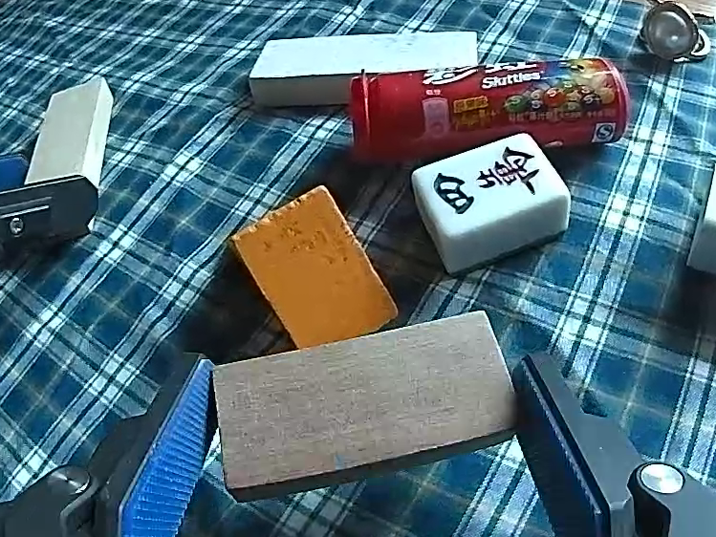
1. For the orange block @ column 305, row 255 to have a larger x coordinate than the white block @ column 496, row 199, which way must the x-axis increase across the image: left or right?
Left
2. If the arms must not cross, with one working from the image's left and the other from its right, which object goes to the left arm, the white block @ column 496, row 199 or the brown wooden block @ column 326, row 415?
The brown wooden block
